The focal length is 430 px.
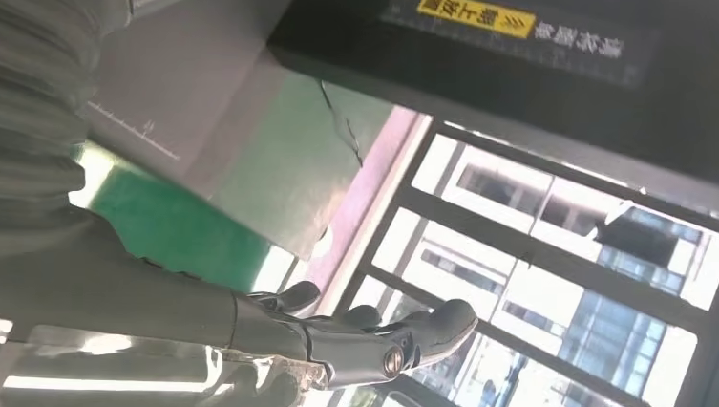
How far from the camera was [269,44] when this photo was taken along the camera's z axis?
1.260ft

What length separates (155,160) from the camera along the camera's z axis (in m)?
0.34

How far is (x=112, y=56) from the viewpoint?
10.72 inches

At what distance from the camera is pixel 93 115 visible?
0.28 meters
